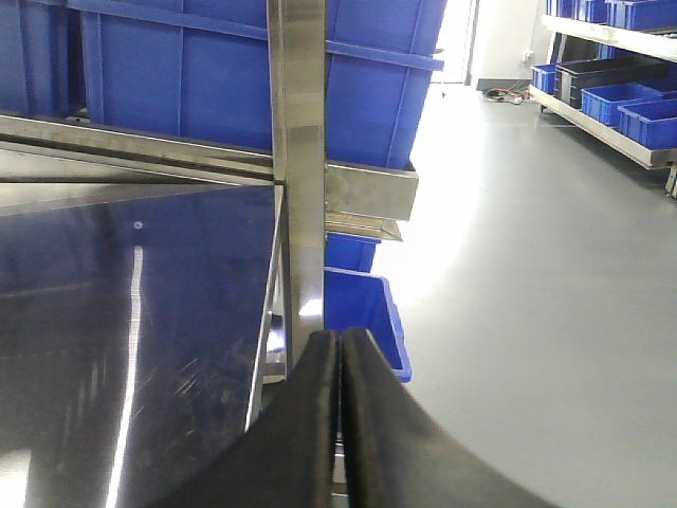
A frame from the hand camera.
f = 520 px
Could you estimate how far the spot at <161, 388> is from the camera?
0.333 meters

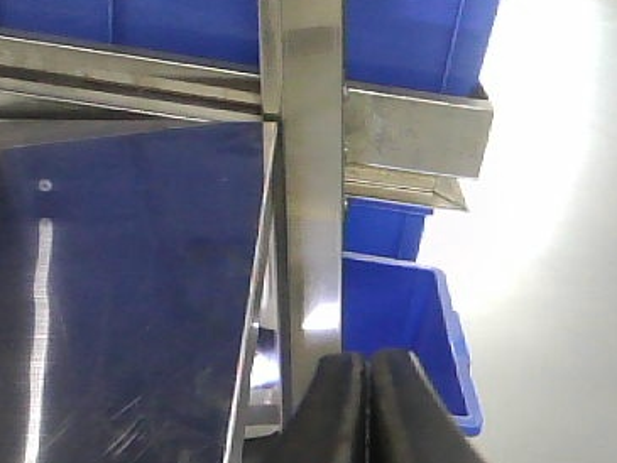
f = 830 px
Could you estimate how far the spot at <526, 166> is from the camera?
2.537 meters

